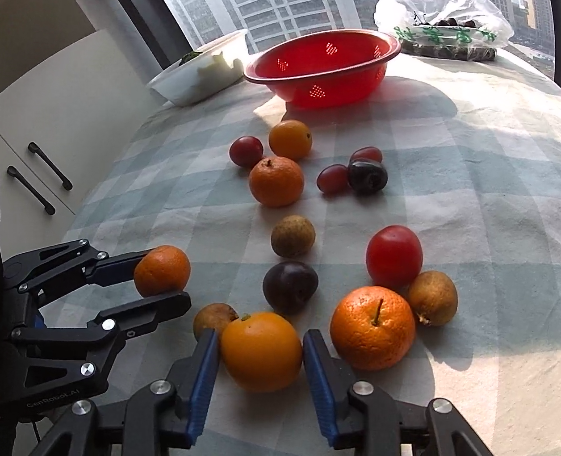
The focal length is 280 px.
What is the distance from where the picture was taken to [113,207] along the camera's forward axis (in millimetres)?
308

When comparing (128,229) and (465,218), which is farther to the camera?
(128,229)

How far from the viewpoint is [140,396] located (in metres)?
0.064

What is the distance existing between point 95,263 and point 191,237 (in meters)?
0.083

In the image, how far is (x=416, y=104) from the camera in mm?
249

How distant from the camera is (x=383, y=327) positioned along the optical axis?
0.101 metres

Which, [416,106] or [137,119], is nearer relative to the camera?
[416,106]

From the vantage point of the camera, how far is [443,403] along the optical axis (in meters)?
0.061

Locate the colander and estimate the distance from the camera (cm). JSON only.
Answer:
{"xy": [322, 67], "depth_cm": 36.2}

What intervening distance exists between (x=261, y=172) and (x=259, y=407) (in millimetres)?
148

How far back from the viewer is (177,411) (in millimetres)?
64

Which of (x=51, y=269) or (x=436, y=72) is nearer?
(x=51, y=269)

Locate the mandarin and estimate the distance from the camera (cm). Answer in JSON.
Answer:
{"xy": [162, 270], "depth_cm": 14.4}

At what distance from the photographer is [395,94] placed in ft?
0.897

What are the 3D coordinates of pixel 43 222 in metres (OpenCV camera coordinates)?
(-0.424, -0.030, 0.359)

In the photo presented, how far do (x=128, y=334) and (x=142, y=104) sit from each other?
67.4 cm

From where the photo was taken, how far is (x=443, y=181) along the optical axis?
0.171m

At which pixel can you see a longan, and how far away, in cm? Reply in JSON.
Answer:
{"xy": [215, 317], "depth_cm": 13.5}

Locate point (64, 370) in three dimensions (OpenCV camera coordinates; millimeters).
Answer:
(-99, 61, 83)

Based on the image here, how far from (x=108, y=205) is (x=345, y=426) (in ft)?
1.215

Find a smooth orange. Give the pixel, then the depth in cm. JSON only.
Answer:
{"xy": [261, 351], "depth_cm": 10.3}
